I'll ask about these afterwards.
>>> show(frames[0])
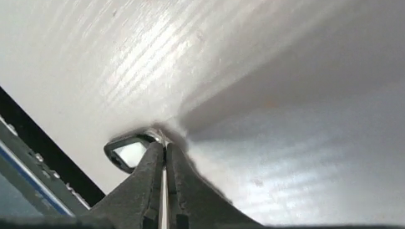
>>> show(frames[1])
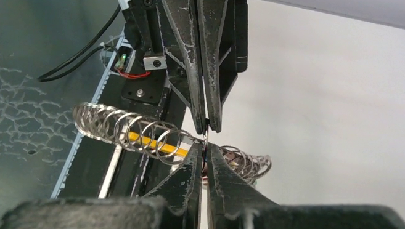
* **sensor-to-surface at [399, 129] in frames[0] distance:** 10.0 cm.
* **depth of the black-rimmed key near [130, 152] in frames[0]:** 17.8 cm.
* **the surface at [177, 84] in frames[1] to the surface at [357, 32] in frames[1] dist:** 60.3 cm.
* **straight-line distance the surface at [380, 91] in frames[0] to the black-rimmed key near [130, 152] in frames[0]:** 11.8 cm.
